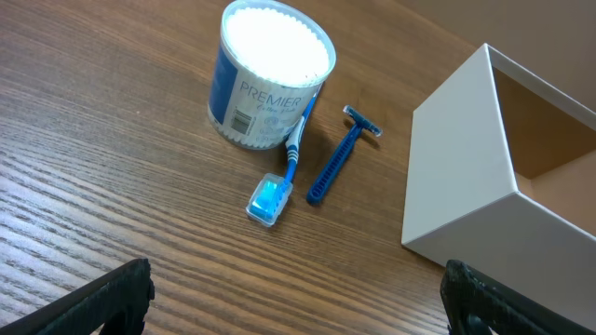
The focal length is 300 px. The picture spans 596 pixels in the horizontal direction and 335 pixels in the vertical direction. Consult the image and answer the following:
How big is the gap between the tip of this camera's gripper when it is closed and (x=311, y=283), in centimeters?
12.1

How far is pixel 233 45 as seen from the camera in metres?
0.182

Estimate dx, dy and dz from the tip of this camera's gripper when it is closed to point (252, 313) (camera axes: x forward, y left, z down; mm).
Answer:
(88, 27, 54)

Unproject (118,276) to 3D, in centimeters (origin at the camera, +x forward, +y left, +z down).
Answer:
(7.9, 4.8, 2.9)

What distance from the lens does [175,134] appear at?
0.225 metres

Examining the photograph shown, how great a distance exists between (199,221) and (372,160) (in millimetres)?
170

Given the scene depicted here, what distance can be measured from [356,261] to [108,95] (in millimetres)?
222

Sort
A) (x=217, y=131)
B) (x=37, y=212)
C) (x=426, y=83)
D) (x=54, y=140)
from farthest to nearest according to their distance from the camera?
(x=426, y=83) > (x=217, y=131) > (x=54, y=140) > (x=37, y=212)

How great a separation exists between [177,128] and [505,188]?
0.739 feet

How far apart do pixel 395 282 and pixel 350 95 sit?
0.197 meters

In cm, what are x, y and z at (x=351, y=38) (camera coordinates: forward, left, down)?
(40.0, -6.9, -17.2)

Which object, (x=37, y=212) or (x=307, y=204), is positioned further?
(x=307, y=204)

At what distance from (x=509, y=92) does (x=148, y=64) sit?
1.143 feet

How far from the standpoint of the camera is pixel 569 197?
330 mm

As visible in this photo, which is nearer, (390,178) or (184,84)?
(184,84)

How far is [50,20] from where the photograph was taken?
23.6 cm

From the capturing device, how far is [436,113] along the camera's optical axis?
30.5 cm

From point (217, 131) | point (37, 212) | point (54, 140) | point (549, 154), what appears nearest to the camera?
point (37, 212)

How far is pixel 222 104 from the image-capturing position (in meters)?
0.215

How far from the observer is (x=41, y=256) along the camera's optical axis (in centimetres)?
15.8

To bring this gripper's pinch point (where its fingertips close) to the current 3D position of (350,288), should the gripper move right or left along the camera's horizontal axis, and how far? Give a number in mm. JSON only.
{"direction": "right", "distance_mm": 38}

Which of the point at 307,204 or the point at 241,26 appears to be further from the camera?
the point at 307,204

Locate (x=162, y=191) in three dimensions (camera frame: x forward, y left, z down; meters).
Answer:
(0.200, 0.091, 0.015)

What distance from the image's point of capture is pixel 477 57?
0.920ft

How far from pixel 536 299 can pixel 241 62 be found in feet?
0.971

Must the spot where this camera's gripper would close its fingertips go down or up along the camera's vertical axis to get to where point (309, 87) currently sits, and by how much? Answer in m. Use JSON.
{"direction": "up", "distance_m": 0.086}

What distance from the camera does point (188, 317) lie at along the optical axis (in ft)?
0.555
